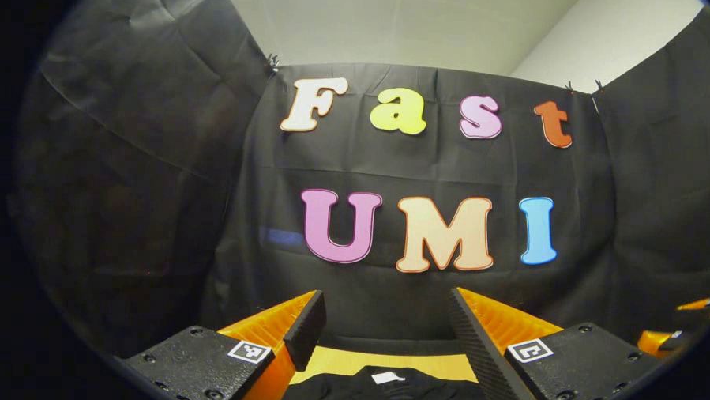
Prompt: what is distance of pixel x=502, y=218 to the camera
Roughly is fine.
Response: It's about 77 centimetres away.

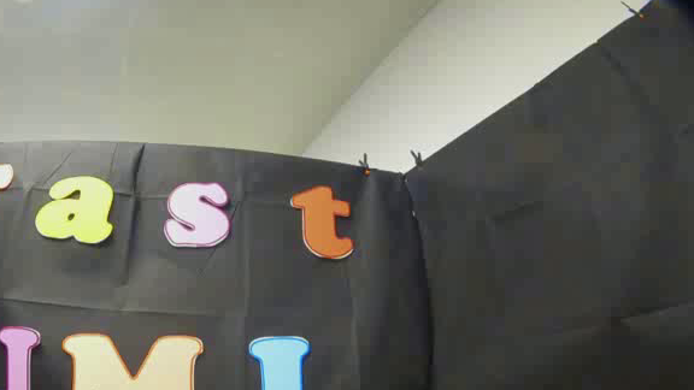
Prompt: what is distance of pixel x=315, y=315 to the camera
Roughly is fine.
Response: It's about 102 centimetres away.

